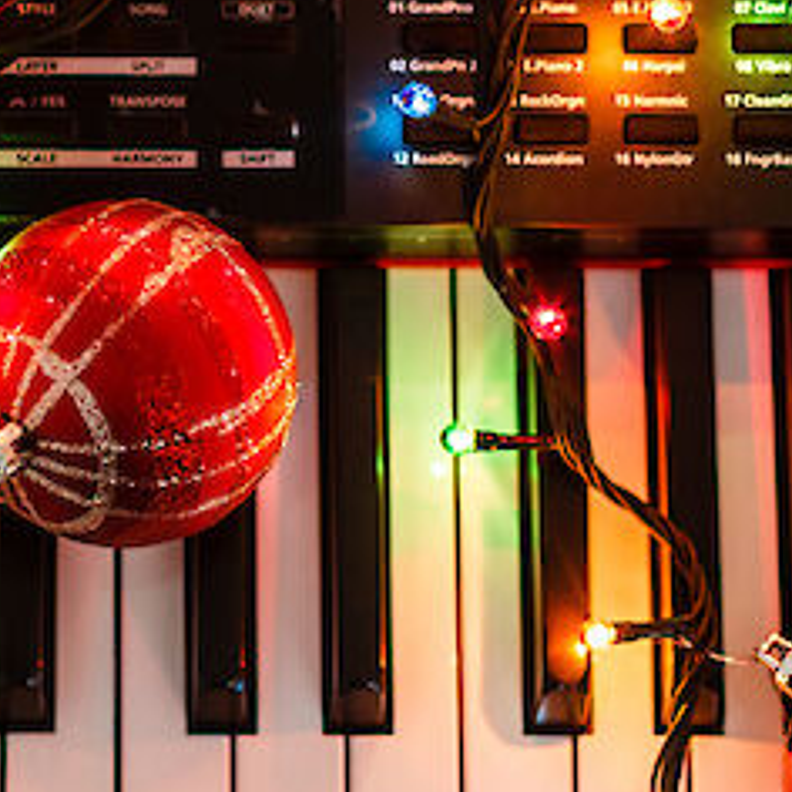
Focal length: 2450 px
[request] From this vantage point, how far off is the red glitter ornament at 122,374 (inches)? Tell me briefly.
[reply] It's 16.9 in away.
